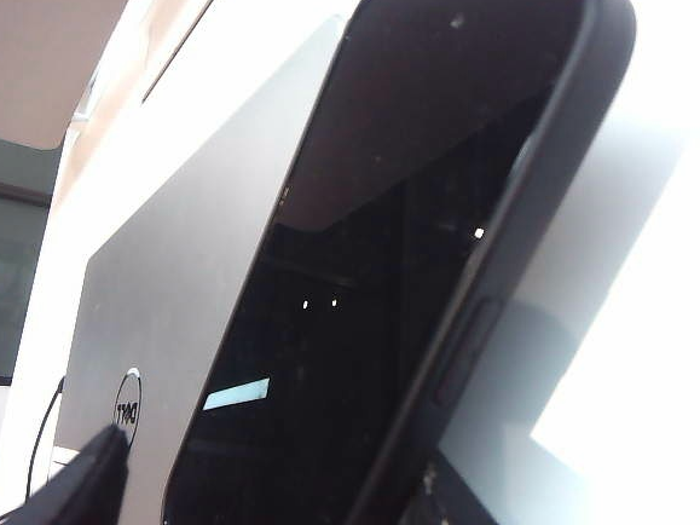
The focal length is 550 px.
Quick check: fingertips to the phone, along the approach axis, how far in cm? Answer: approximately 2.9 cm
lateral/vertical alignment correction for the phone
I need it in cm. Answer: right by 3.3 cm, then up by 5.5 cm
